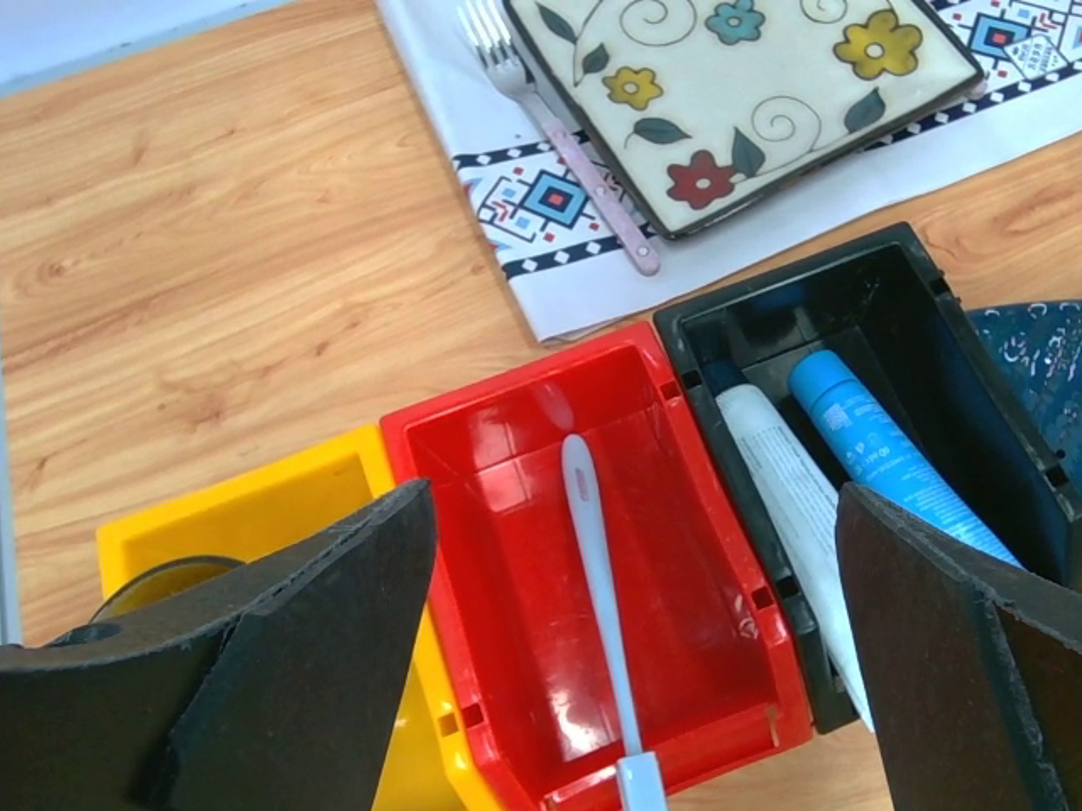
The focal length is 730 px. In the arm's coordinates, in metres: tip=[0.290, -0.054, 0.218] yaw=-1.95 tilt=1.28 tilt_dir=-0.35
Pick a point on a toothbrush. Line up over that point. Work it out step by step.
Toothbrush: pixel (639, 772)
Going straight down, the gripper lands at: (678, 616)
Offset right in the image ~ -0.012 m
Offset up in the image ~ -0.062 m
Image right, in the arm's axes = (cos(yaw), sin(yaw)) = (cos(-1.95), sin(-1.95)) = (-0.370, -0.929)
Image up, in the arm's axes = (-sin(yaw), cos(yaw)) = (0.929, -0.370)
Move = offset right * image right + offset up * image up = -0.012 * (-0.370, -0.929) + (-0.062) * (0.929, -0.370) = (-0.053, 0.034) m
Goal = tip + move = (0.290, -0.054) + (-0.053, 0.034) = (0.237, -0.020) m
Length of the move = sqrt((-0.053)**2 + 0.034**2) = 0.063 m
Lined up to begin with (within 0.02 m)? 0.063 >= 0.02, so no
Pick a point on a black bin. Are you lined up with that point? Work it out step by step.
Black bin: pixel (863, 303)
Going straight down, the gripper lands at: (678, 616)
Offset right in the image ~ 0.092 m
Offset up in the image ~ 0.141 m
Image right, in the arm's axes = (cos(yaw), sin(yaw)) = (cos(-1.95), sin(-1.95)) = (-0.370, -0.929)
Image up, in the arm's axes = (-sin(yaw), cos(yaw)) = (0.929, -0.370)
Move = offset right * image right + offset up * image up = 0.092 * (-0.370, -0.929) + 0.141 * (0.929, -0.370) = (0.097, -0.138) m
Goal = tip + move = (0.290, -0.054) + (0.097, -0.138) = (0.387, -0.192) m
Length of the move = sqrt(0.097**2 + (-0.138)**2) = 0.169 m
Lined up (within 0.02 m)? 0.169 >= 0.02, so no
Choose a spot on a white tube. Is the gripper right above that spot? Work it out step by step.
White tube: pixel (788, 480)
Going straight down, the gripper lands at: (678, 616)
Offset right in the image ~ 0.049 m
Offset up in the image ~ 0.052 m
Image right, in the arm's axes = (cos(yaw), sin(yaw)) = (cos(-1.95), sin(-1.95)) = (-0.370, -0.929)
Image up, in the arm's axes = (-sin(yaw), cos(yaw)) = (0.929, -0.370)
Move = offset right * image right + offset up * image up = 0.049 * (-0.370, -0.929) + 0.052 * (0.929, -0.370) = (0.030, -0.065) m
Goal = tip + move = (0.290, -0.054) + (0.030, -0.065) = (0.320, -0.119) m
Length of the move = sqrt(0.030**2 + (-0.065)**2) = 0.072 m
Lined up (within 0.02 m)? 0.072 >= 0.02, so no
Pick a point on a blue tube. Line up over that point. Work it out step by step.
Blue tube: pixel (873, 448)
Going straight down, the gripper lands at: (678, 616)
Offset right in the image ~ 0.088 m
Offset up in the image ~ 0.066 m
Image right, in the arm's axes = (cos(yaw), sin(yaw)) = (cos(-1.95), sin(-1.95)) = (-0.370, -0.929)
Image up, in the arm's axes = (-sin(yaw), cos(yaw)) = (0.929, -0.370)
Move = offset right * image right + offset up * image up = 0.088 * (-0.370, -0.929) + 0.066 * (0.929, -0.370) = (0.029, -0.106) m
Goal = tip + move = (0.290, -0.054) + (0.029, -0.106) = (0.319, -0.160) m
Length of the move = sqrt(0.029**2 + (-0.106)**2) = 0.110 m
Lined up to begin with (within 0.02 m)? 0.110 >= 0.02, so no
